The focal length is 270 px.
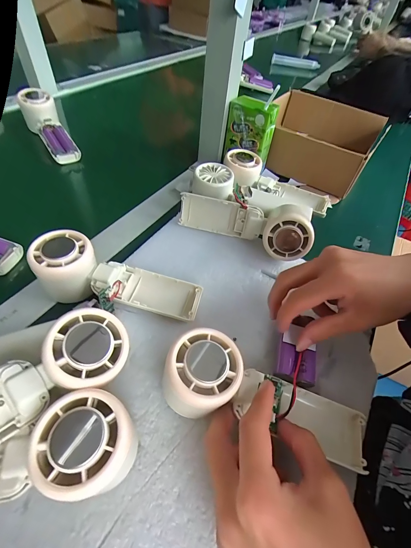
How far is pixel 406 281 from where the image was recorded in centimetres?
21.9

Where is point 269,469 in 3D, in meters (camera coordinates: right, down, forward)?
(0.036, 0.109, 0.150)

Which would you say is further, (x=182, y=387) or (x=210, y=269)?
(x=210, y=269)

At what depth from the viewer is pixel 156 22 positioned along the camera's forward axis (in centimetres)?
116.4

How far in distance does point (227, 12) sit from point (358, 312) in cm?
36.0

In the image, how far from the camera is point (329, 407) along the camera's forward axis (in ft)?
0.738

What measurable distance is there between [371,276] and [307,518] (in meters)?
0.164

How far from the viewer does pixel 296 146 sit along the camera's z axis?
17.30 inches

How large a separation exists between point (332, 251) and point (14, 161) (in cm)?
82.8

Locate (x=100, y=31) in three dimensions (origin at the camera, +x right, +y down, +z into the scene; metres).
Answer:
(-0.459, -1.056, 1.173)

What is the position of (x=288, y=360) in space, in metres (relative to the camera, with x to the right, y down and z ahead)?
(0.074, 0.077, 0.240)

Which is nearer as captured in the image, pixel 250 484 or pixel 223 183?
pixel 250 484

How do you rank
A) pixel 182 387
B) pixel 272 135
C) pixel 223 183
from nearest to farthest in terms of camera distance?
pixel 182 387, pixel 223 183, pixel 272 135

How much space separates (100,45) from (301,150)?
1257mm

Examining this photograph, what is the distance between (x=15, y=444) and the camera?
170mm

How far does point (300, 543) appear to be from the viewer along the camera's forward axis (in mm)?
131

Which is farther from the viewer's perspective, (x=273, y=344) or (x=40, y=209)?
(x=40, y=209)

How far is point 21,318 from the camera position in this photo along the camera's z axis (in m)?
0.262

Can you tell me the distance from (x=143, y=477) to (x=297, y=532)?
0.107 meters

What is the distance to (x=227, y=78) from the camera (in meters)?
0.370

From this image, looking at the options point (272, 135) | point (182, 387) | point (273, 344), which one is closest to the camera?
point (182, 387)

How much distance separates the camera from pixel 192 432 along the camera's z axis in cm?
21.1

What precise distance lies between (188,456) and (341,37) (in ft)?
6.261
